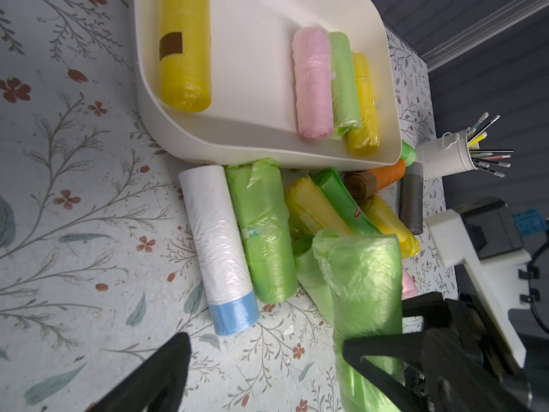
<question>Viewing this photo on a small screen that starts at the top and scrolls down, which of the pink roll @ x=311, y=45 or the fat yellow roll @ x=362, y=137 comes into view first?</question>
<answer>The pink roll.</answer>
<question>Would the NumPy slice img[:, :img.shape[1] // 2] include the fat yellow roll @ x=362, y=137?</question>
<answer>No.</answer>
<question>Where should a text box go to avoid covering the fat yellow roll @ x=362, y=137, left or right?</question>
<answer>Left.</answer>
